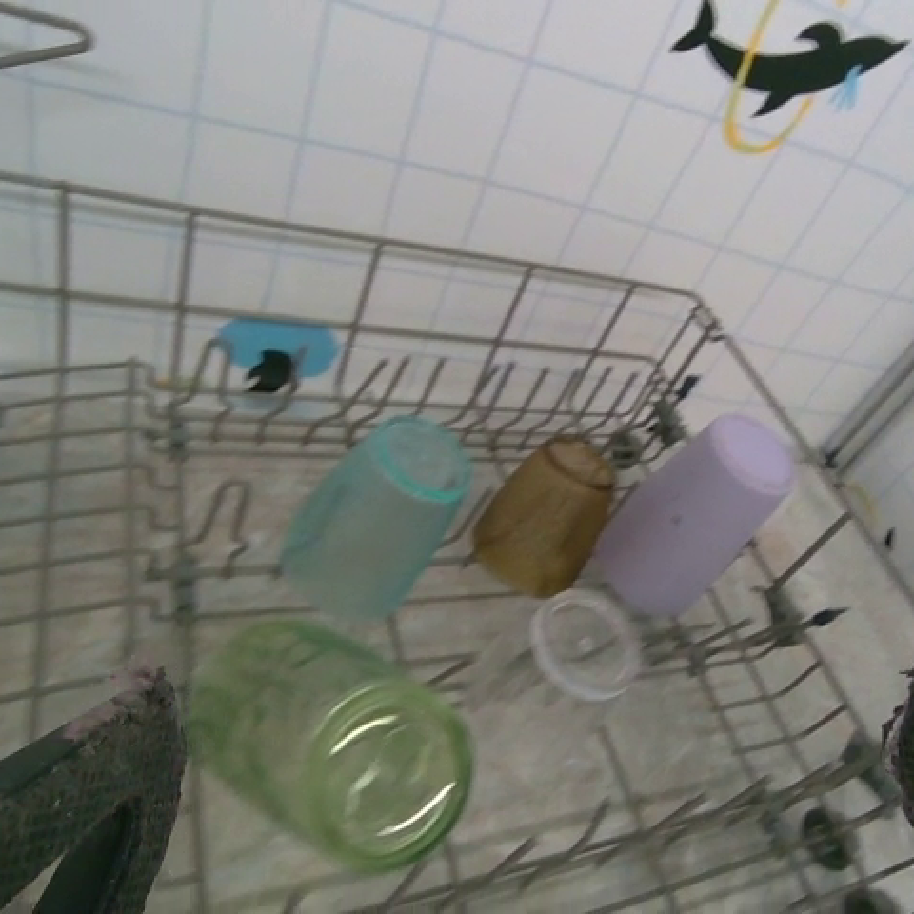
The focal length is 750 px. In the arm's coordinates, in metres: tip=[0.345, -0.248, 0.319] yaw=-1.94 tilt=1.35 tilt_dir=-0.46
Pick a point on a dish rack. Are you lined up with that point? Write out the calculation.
Dish rack: pixel (113, 496)
Spot straight below the gripper: below the image
Offset right in the image ≈ -0.155 m
Offset up in the image ≈ 0.277 m
Image right, in the arm's axes = (cos(yaw), sin(yaw)) = (cos(-1.94), sin(-1.94)) = (-0.361, -0.933)
Image up, in the arm's axes = (-sin(yaw), cos(yaw)) = (0.933, -0.361)
Move = offset right × image right + offset up × image up = -0.155 × (-0.361, -0.933) + 0.277 × (0.933, -0.361) = (0.314, 0.045) m
Target = tip + move = (0.345, -0.248) + (0.314, 0.045) = (0.659, -0.203) m
Length of the move = √(0.314² + 0.045²) = 0.317 m
Lined up (within 0.02 m)? 0.317 ≥ 0.02, so no
